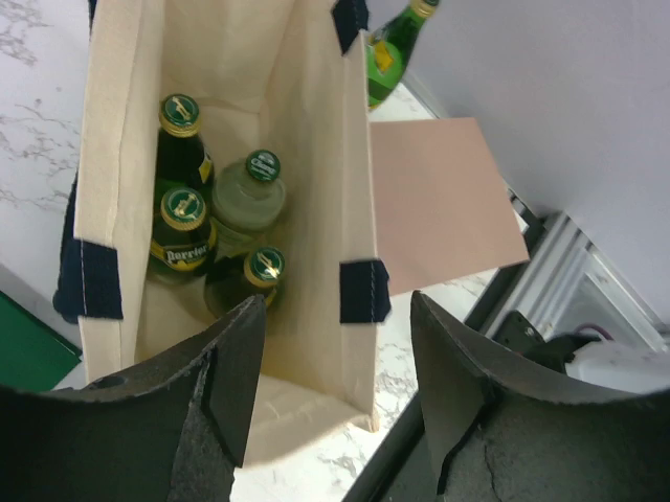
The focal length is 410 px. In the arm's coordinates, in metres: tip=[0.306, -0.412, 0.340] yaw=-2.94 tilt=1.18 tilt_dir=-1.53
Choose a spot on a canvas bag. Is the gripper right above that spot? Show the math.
Canvas bag: at (266, 72)
Spot straight below the gripper: (230, 345)
Gap right in the picture: about 0.005 m
Gap up in the picture: about 0.267 m
Picture right, in the arm's axes = (cos(yaw), sin(yaw)) = (cos(-2.94), sin(-2.94)) = (-0.980, -0.200)
Picture up, in the arm's axes = (-sin(yaw), cos(yaw)) = (0.200, -0.980)
Move = gap right * picture right + gap up * picture up = 0.005 * (-0.980, -0.200) + 0.267 * (0.200, -0.980) = (0.049, -0.263) m
New position = tip + move = (0.306, -0.412) + (0.049, -0.263) = (0.355, -0.675) m
Distance to move = sqrt(0.049^2 + (-0.263)^2) = 0.268 m
Lined up (within 0.02 m)? 0.268 >= 0.02, so no
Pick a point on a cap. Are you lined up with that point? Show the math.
Cap: at (180, 112)
Spot straight below the gripper: (230, 345)
Gap right in the picture: about -0.067 m
Gap up in the picture: about 0.148 m
Picture right, in the arm's axes = (cos(yaw), sin(yaw)) = (cos(-2.94), sin(-2.94)) = (-0.980, -0.200)
Picture up, in the arm's axes = (-sin(yaw), cos(yaw)) = (0.200, -0.980)
Move = gap right * picture right + gap up * picture up = -0.067 * (-0.980, -0.200) + 0.148 * (0.200, -0.980) = (0.095, -0.132) m
New position = tip + move = (0.306, -0.412) + (0.095, -0.132) = (0.401, -0.544) m
Distance to move = sqrt(0.095^2 + (-0.132)^2) = 0.163 m
Lined up (within 0.02 m)? 0.163 >= 0.02, so no
